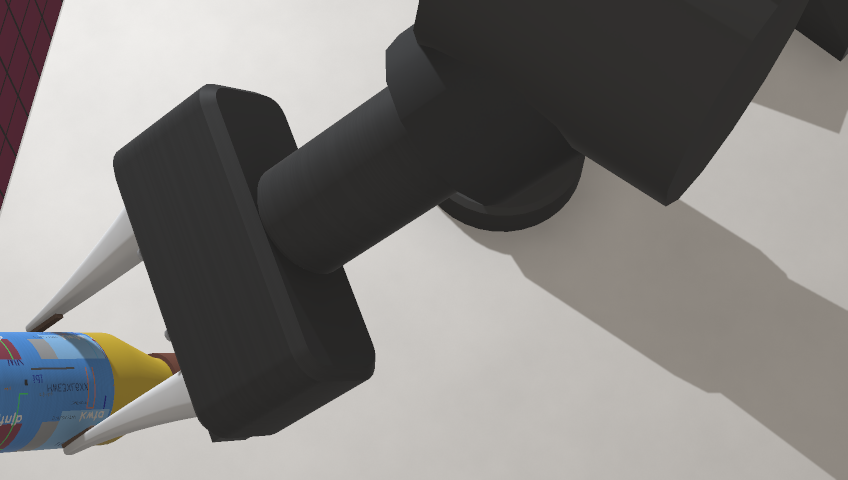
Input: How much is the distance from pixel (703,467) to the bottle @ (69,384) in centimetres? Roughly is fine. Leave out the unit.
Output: 52
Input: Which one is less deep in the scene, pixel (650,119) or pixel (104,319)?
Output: pixel (650,119)
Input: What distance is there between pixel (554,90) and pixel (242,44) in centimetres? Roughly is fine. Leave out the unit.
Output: 69
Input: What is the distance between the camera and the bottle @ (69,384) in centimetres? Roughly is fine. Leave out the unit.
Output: 62
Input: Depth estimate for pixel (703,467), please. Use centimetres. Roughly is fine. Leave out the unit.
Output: 102
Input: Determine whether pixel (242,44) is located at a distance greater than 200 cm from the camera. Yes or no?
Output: No.
